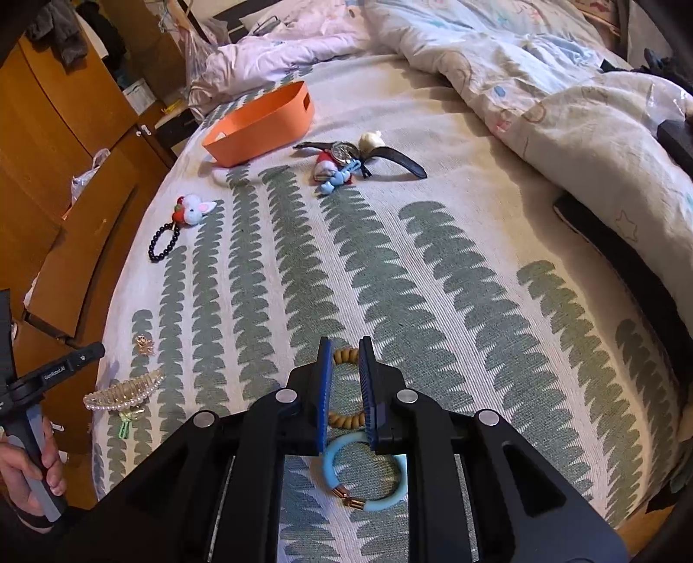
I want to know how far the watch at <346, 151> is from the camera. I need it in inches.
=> 12.1in
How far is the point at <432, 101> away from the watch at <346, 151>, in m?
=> 0.191m
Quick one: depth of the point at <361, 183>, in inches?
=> 11.5in
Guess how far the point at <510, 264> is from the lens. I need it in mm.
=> 192mm
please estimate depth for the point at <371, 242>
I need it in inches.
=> 9.0in
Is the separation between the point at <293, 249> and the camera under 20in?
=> Yes
